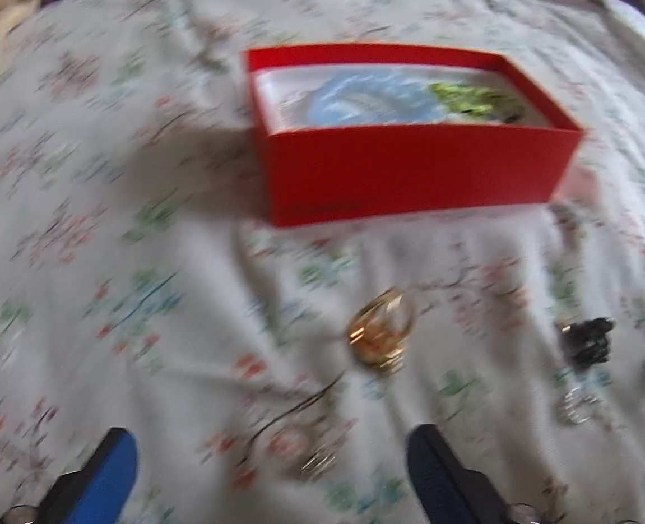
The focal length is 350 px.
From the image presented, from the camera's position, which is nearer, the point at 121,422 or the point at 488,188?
the point at 121,422

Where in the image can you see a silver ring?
(579, 407)

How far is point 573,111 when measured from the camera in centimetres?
31.8

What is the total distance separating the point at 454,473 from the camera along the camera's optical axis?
0.076 metres

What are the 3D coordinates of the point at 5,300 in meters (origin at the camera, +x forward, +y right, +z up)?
(0.167, -0.164, -0.015)

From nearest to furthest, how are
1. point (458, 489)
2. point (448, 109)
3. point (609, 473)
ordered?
point (458, 489)
point (609, 473)
point (448, 109)

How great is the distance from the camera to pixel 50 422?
0.438ft

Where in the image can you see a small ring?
[316,460]

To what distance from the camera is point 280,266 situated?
18.6 centimetres

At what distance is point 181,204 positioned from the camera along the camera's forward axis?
20.3 centimetres

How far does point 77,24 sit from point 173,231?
0.314m

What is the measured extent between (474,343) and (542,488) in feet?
0.236

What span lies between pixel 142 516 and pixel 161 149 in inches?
7.96

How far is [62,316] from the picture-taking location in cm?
16.3

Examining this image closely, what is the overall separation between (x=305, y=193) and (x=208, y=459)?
0.124 metres

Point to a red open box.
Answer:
(413, 172)

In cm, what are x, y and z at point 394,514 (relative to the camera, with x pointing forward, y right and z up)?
(12.5, 2.8, -8.9)

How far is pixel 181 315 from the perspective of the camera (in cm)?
16.5

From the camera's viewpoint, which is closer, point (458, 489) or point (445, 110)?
point (458, 489)

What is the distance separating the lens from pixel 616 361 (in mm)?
173
